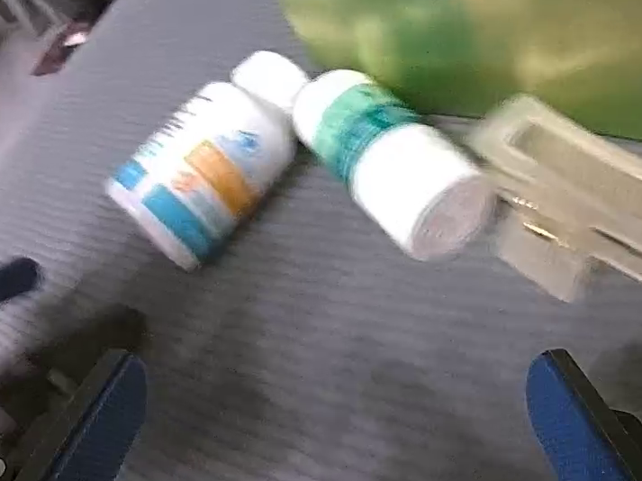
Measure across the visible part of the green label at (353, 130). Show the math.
Real size ≈ 3.6 cm
Endpoints: (321, 159), (392, 96)
Size in the image = √((392 − 321)² + (159 − 96)²) = 95 px
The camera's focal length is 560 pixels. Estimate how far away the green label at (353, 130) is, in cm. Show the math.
Depth = focal length × real size / size in the image = 560 × 3.6 / 95 = 21.2 cm
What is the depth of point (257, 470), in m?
0.172
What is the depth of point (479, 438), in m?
0.152
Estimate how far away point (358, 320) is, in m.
0.192
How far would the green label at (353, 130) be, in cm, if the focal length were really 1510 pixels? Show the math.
Depth = focal length × real size / size in the image = 1510 × 3.6 / 95 = 57.2 cm
